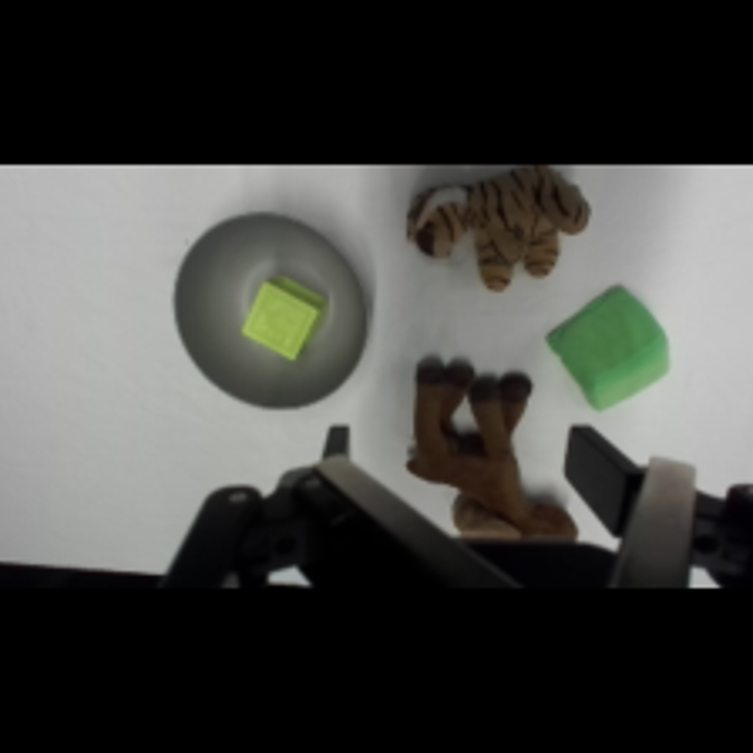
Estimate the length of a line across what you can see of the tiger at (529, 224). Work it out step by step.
Real size ≈ 12.7 cm
Edges: (422, 250), (588, 210)
Size in pixels = √((588 - 422)² + (250 - 210)²) = 171 px
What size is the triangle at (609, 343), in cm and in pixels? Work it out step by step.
Real size ≈ 9.1 cm
Edges: (583, 306), (642, 388)
Size in pixels = √((642 - 583)² + (388 - 306)²) = 101 px
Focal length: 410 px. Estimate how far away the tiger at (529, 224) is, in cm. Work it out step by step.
Depth = focal length · real size / size in pixels = 410 · 12.7 / 171 = 30.5 cm
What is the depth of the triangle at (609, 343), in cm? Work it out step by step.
Depth = focal length · real size / size in pixels = 410 · 9.1 / 101 = 36.9 cm
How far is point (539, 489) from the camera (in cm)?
46.7
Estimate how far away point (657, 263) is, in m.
0.378
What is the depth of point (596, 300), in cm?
39.2
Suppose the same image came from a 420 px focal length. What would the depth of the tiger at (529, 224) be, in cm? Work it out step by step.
Depth = focal length · real size / size in pixels = 420 · 12.7 / 171 = 31.2 cm
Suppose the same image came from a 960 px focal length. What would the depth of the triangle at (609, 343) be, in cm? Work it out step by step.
Depth = focal length · real size / size in pixels = 960 · 9.1 / 101 = 86.5 cm
